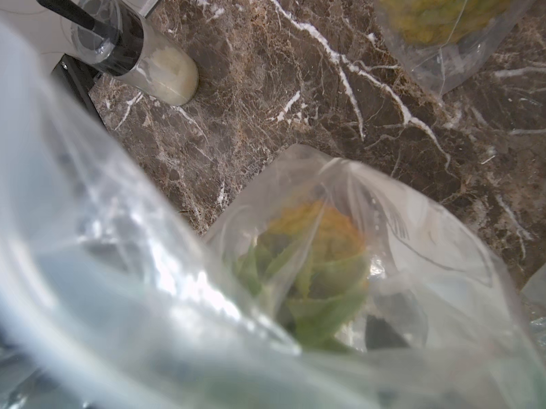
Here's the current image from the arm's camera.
Is the camera more than 20 centimetres away from point column 166, row 140?
Answer:
yep
Now find how far point column 335, row 128 is from point column 540, row 94. A rough figure will do. Don't use digits.
Answer:
eighteen centimetres
What's the depth of point column 335, row 128 in this frame? A rough figure will do. Don't use digits.
Answer:
twenty-six centimetres
What is the depth value of point column 540, row 94? A rough figure will do. Don't use digits.
Answer:
twenty centimetres
Is point column 94, row 109 nearer to the camera than point column 537, row 162, or the other way round?
Answer:
point column 537, row 162
